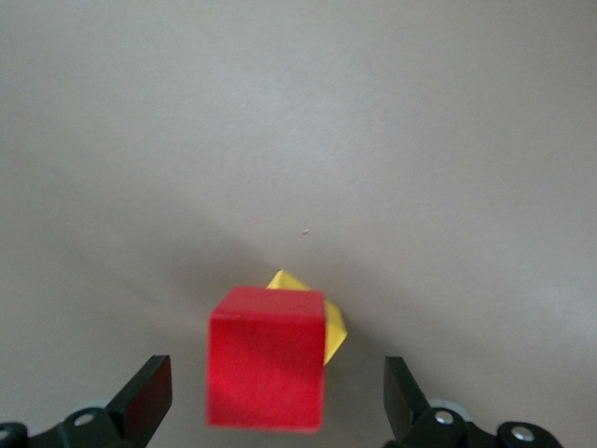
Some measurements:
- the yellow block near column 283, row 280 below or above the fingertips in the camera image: above
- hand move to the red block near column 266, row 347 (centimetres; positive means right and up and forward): [-0.4, 1.6, -1.8]
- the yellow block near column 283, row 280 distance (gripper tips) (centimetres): 7.3
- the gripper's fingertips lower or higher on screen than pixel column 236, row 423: higher
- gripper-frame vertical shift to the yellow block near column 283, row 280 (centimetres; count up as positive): 2.3
